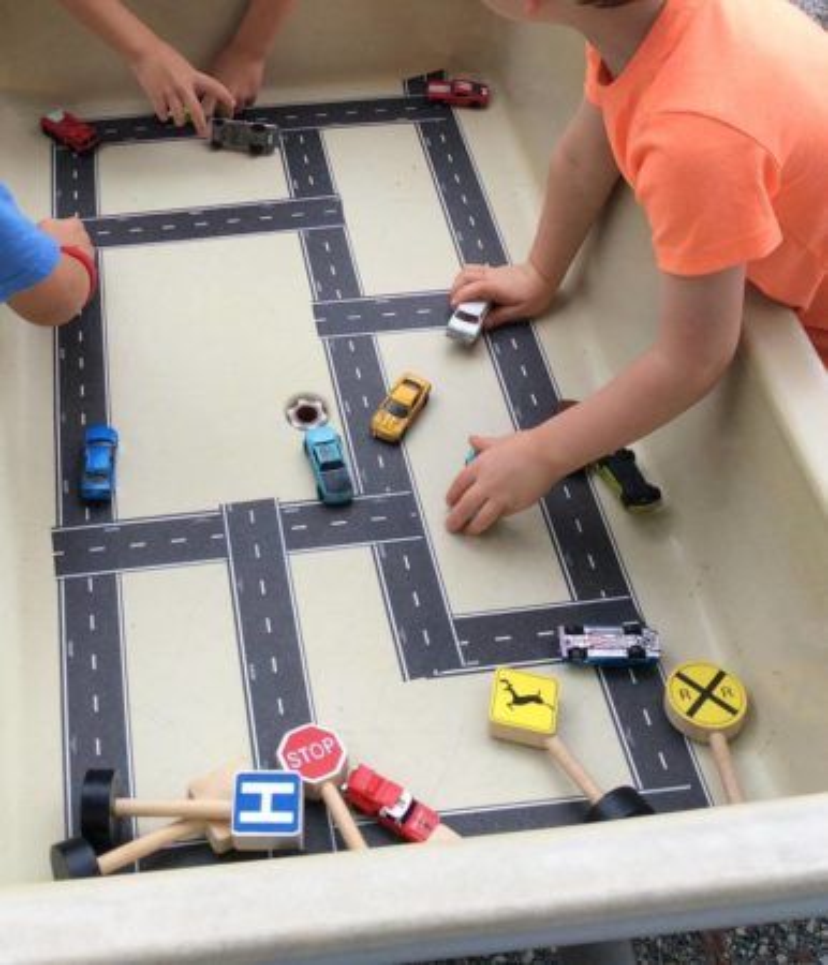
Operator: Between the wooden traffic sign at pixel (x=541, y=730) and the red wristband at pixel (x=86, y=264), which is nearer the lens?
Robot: wooden traffic sign
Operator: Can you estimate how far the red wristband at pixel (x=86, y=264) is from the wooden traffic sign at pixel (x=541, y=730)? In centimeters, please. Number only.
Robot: 60
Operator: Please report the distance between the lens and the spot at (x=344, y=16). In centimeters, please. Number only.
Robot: 187
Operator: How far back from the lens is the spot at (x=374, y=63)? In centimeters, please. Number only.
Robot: 190
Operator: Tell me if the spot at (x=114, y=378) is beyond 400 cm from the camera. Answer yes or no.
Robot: No.
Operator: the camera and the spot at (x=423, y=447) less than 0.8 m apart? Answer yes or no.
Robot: No.
